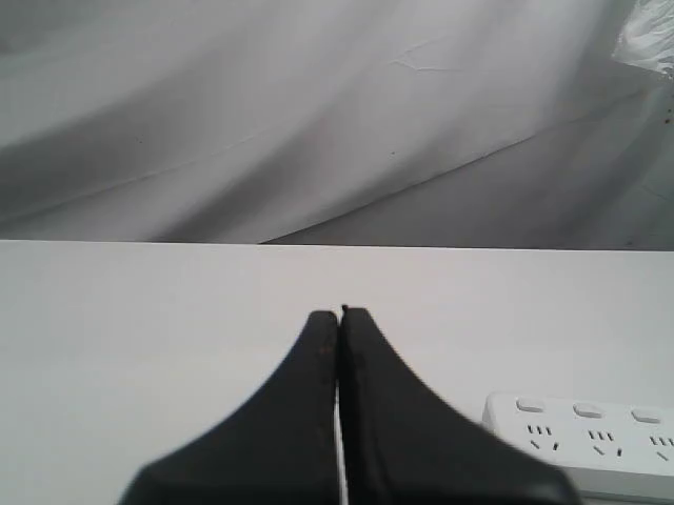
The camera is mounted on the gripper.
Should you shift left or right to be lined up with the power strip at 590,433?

Right.

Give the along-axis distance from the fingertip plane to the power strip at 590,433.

0.186 m.

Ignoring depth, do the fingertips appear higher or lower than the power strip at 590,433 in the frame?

Higher.

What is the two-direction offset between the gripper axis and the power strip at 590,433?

Right: 0.173 m, then down: 0.186 m.

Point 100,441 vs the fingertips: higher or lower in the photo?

Lower.

